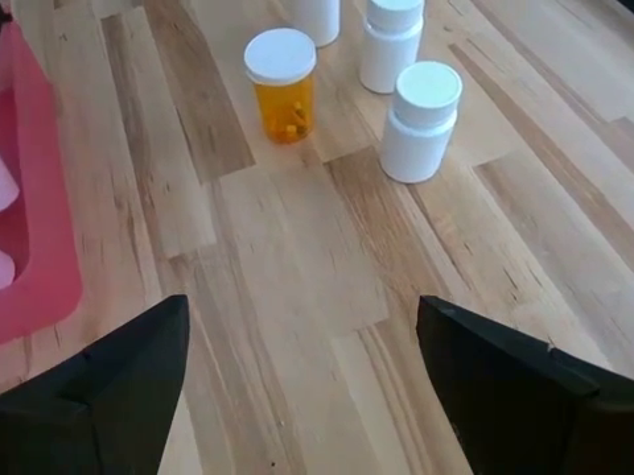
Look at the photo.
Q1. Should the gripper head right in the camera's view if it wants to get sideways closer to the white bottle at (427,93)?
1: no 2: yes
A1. 2

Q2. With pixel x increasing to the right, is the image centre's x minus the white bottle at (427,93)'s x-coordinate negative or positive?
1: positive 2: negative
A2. 2

